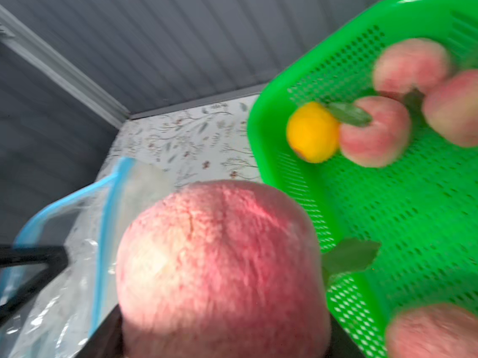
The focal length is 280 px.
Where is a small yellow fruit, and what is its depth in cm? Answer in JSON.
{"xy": [313, 127], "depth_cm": 33.6}
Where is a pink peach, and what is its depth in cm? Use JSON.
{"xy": [372, 145], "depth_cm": 29.8}
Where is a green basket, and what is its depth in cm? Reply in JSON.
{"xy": [465, 213], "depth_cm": 27.2}
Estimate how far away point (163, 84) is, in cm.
68.7
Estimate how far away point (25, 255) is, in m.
0.201
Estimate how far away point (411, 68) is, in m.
0.303
